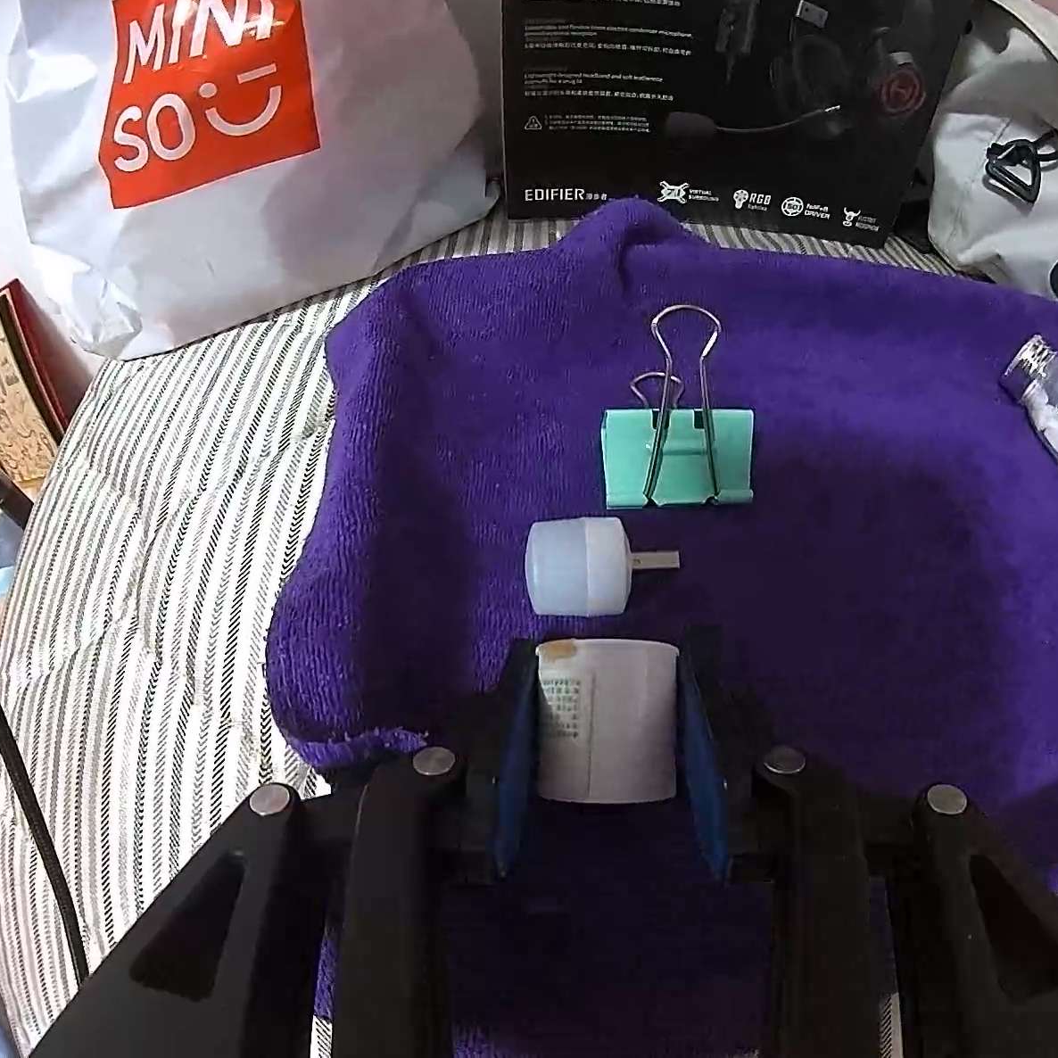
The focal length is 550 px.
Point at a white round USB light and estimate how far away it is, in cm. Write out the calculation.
Location: (579, 568)
Edges: (524, 567), (677, 567)
Apparent size = 677 - 524 = 153 px
Physical size: about 3.5 cm
Depth = focal length * physical size / apparent size = 550 * 3.5 / 153 = 12.6 cm
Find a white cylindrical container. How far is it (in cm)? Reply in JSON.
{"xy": [606, 729], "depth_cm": 9.5}
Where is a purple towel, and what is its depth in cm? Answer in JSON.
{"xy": [882, 613], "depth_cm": 13.7}
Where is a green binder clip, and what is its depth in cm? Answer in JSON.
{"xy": [677, 457], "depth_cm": 14.5}
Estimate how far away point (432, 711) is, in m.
0.108
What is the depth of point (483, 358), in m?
0.160
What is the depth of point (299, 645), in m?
0.091
